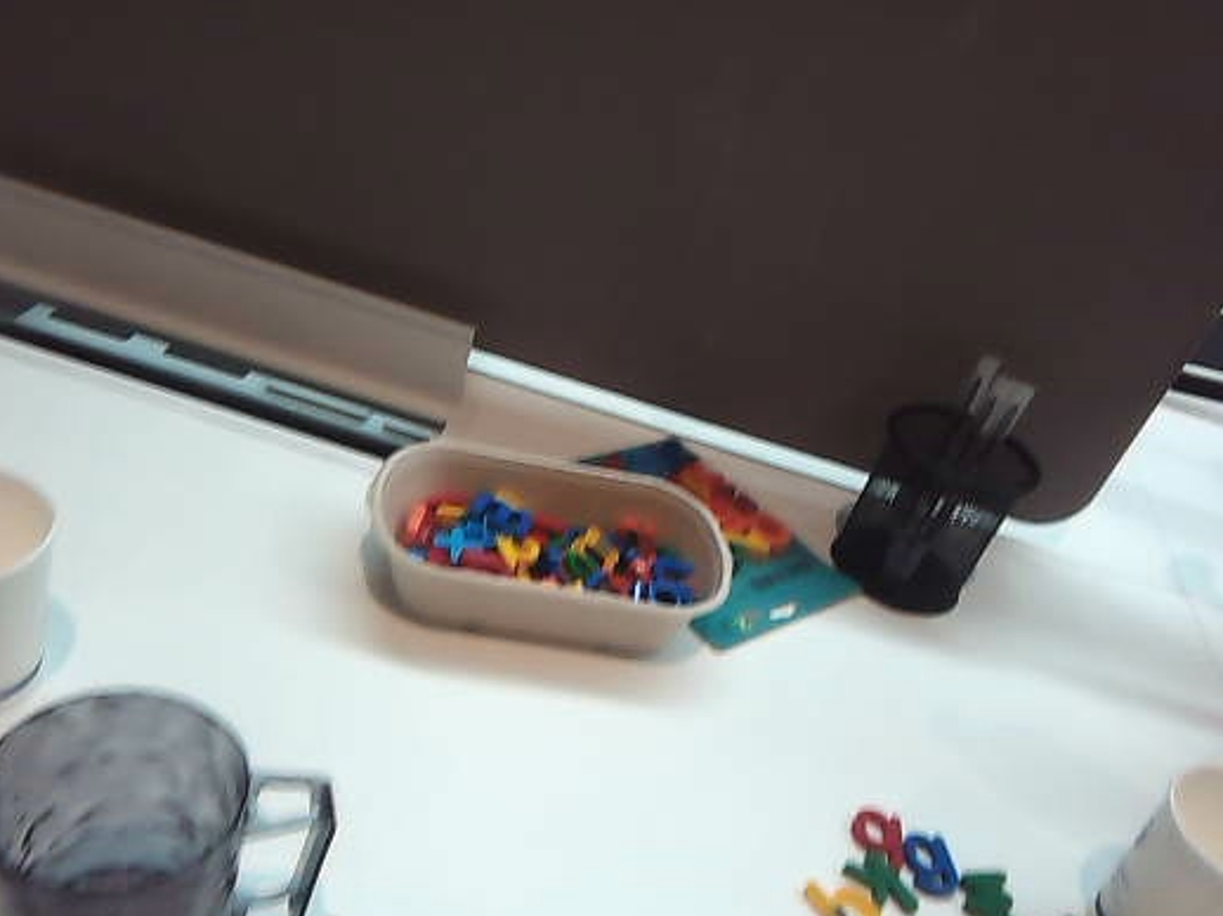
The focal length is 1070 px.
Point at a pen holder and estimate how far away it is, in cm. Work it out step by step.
Location: (933, 508)
Edge pixels: (882, 599), (972, 433)
Apparent span = sqrt((972 - 882)**2 + (599 - 433)**2) = 189 px
Actual span ~ 11.3 cm
Depth = focal length * actual span / apparent span = 1070 * 11.3 / 189 = 64.0 cm
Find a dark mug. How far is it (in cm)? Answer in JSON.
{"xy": [109, 862], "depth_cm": 39.2}
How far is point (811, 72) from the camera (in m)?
0.59
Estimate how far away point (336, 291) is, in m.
0.69
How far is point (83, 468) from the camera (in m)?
0.58
